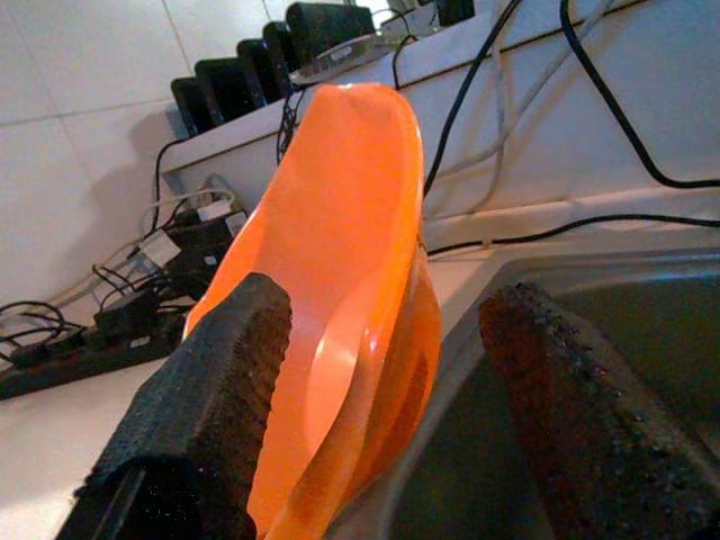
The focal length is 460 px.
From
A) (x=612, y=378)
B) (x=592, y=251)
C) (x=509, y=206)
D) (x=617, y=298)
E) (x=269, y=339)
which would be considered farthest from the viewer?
(x=509, y=206)

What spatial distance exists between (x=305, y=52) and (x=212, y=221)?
0.29 meters

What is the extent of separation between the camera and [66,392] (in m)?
0.55

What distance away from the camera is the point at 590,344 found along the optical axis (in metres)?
0.07

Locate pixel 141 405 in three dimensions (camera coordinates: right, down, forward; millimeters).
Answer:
(-31, 20, 63)

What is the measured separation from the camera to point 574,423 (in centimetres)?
6.8

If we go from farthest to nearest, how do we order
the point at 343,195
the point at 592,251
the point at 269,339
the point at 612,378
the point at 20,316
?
the point at 20,316
the point at 592,251
the point at 343,195
the point at 269,339
the point at 612,378

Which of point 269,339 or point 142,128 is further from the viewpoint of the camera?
point 142,128

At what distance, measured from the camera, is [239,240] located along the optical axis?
10.20 inches

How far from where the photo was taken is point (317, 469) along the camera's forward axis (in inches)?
3.44

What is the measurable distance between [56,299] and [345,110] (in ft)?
2.42

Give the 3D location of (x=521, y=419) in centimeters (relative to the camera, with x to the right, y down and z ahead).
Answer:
(3.1, 2.9, 8.5)

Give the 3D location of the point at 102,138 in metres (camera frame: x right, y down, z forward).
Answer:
(-0.463, -0.228, 0.799)

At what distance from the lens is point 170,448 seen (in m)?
0.06

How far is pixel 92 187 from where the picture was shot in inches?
30.74

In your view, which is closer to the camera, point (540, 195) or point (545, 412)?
point (545, 412)

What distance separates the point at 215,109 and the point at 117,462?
812 millimetres

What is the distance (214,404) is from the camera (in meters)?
0.06

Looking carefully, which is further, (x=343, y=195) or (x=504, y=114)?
(x=504, y=114)

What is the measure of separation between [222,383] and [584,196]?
1.592 ft

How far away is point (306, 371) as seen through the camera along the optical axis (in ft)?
0.77

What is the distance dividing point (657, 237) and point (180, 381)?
0.47 m

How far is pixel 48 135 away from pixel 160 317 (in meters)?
0.41
